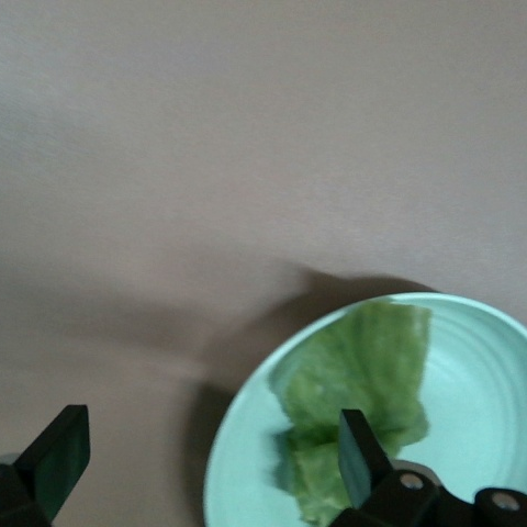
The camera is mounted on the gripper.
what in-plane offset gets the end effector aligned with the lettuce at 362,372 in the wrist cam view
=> About 6.4 centimeters right and 1.3 centimeters up.
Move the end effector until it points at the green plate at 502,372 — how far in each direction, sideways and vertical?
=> Roughly 15.1 centimeters right and 0.0 centimeters up.
